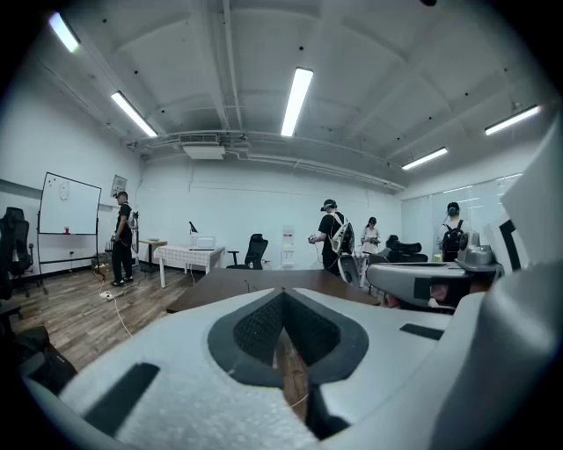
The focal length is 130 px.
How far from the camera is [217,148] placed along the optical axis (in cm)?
240.3

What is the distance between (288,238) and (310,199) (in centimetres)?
116.8

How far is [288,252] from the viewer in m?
2.89

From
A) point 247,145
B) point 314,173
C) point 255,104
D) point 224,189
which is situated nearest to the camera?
point 255,104

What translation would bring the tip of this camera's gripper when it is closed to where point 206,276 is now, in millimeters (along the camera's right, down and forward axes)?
(-627, 394, 858)

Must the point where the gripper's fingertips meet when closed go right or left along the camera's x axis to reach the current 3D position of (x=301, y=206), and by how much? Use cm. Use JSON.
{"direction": "right", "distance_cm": 48.6}

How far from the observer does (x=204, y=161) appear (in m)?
2.96

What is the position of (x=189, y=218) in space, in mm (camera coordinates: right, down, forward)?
(-2192, -92, 2812)

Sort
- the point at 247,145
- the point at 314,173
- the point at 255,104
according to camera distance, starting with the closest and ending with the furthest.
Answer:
the point at 255,104 → the point at 247,145 → the point at 314,173

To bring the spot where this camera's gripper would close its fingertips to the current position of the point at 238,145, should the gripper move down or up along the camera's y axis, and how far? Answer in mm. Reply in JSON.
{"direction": "up", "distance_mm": 1717}

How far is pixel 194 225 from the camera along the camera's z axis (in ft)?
9.28

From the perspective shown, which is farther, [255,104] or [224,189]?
[224,189]

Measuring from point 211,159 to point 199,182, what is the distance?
678 mm

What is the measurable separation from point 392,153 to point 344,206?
2176 millimetres

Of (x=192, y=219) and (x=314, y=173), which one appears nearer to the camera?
(x=192, y=219)

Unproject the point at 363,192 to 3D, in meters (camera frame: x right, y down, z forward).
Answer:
(2.535, -0.935, 3.674)

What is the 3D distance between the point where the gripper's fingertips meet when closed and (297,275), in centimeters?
117.3

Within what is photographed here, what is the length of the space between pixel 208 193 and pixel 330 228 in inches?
110.57

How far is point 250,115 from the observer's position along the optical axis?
7.610ft

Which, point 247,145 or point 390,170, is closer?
point 247,145

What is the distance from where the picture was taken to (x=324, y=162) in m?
3.08

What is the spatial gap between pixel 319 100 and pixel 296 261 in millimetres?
3593

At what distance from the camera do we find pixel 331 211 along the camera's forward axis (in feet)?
6.27

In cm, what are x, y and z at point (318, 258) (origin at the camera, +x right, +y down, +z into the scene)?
(92.2, 92.6, 322.9)

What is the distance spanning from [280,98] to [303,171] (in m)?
1.85

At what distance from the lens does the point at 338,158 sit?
333.0 centimetres

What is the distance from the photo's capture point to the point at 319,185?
343.7 centimetres
